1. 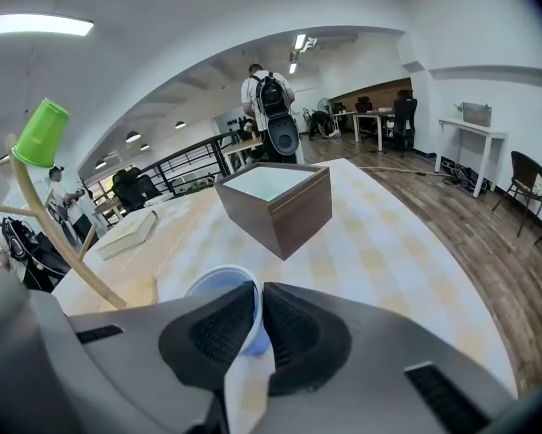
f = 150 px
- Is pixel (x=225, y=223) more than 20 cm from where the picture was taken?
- Yes.
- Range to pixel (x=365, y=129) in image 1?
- 362.1 cm from the camera.
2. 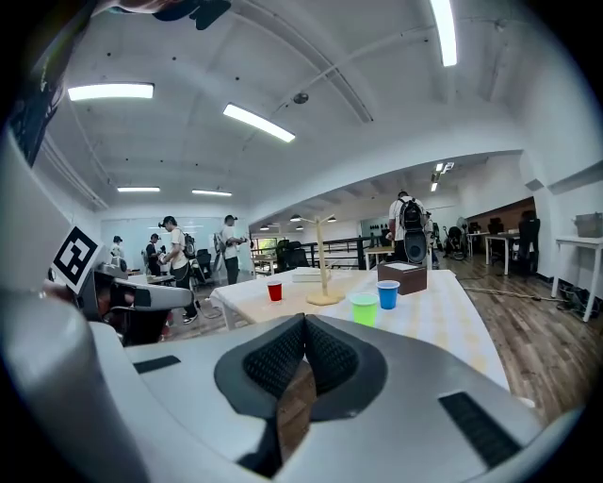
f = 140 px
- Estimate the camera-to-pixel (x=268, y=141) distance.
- 342.5 cm from the camera.
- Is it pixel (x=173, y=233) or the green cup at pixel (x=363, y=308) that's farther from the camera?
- Probably pixel (x=173, y=233).
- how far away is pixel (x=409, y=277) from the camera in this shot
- Somewhere near 49.5 cm.
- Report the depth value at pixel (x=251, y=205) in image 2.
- Estimated at 603.6 cm.
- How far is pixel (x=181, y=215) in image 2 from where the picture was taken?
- 429.4 cm or so.
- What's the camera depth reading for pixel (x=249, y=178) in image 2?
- Pixel (x=249, y=178) in image 2 sits about 522.3 cm away.
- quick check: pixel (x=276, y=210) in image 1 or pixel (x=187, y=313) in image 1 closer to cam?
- It's pixel (x=187, y=313) in image 1.
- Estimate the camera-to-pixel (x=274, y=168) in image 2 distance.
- Pixel (x=274, y=168) in image 2 sits about 469.1 cm away.
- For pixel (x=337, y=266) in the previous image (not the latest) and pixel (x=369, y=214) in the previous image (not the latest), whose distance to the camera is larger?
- pixel (x=369, y=214) in the previous image (not the latest)
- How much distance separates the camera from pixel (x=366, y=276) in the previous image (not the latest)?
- Roughly 17.4 cm.
